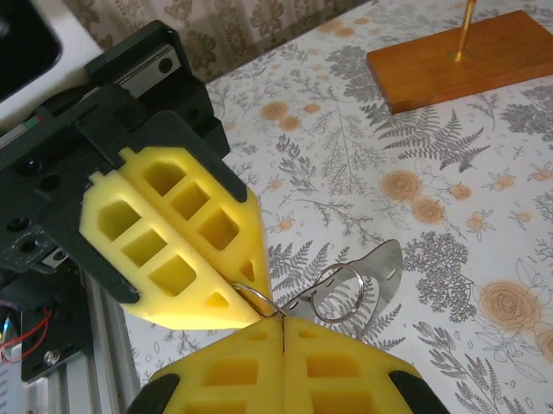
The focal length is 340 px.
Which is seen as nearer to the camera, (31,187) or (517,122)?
(31,187)

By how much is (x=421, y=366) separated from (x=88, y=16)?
0.613 m

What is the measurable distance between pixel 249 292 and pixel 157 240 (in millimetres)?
32

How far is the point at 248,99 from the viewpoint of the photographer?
0.513m

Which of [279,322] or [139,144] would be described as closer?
[279,322]

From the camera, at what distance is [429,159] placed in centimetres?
37.0

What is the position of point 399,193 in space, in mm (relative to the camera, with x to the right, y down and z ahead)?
(127, -14, 355)

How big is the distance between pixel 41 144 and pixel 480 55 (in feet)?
1.598

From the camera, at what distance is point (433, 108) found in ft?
1.351

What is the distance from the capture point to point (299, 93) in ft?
1.611

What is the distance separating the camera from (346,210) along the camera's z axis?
14.09 inches

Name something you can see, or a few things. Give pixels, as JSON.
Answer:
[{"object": "small ring", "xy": [339, 293]}]

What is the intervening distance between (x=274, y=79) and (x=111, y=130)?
45.7cm

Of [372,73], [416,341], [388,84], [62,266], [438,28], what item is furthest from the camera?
[438,28]

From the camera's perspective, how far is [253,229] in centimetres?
10.8

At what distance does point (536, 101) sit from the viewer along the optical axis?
0.381 metres

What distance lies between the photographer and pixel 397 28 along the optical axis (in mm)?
529

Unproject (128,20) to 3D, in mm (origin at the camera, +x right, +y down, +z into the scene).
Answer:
(-236, -292, 522)
